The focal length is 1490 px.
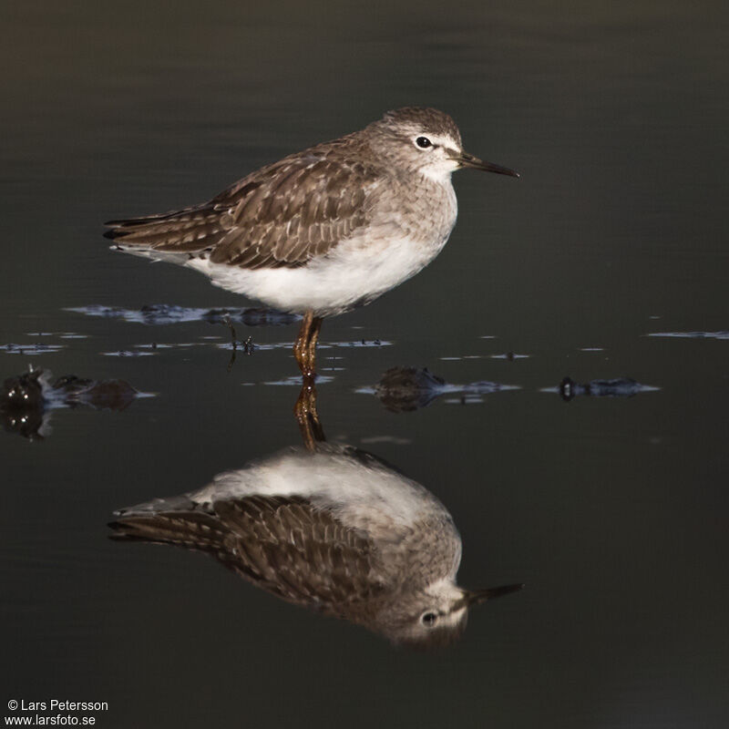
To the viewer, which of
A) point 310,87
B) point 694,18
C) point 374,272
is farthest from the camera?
point 694,18

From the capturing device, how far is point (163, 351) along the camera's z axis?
11.1 m

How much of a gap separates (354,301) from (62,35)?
17.2 meters

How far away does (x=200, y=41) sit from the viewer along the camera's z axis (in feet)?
85.8

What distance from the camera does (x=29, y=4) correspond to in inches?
1123

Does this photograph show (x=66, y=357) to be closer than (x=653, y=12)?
Yes

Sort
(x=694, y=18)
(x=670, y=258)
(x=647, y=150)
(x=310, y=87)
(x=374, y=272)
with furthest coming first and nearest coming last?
(x=694, y=18), (x=310, y=87), (x=647, y=150), (x=670, y=258), (x=374, y=272)

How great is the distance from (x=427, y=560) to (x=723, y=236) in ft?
26.5

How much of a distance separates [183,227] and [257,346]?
4.03ft

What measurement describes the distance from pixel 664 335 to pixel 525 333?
1060 mm

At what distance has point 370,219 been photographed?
10258mm

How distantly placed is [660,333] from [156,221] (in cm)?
392

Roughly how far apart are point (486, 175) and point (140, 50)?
10.5 meters

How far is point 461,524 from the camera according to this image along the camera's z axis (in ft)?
24.3

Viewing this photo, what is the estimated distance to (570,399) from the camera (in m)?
9.75

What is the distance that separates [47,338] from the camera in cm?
1129

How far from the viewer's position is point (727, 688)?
5.91 metres

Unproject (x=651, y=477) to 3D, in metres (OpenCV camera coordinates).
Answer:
(1.56, 0.62, 8.07)

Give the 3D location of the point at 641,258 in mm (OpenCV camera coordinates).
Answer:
(2542, -972, 13609)

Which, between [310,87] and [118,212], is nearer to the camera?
[118,212]

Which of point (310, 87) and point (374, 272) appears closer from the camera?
point (374, 272)

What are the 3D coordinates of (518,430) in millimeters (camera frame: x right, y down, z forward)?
(936, 400, 9000)

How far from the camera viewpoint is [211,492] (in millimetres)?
7816
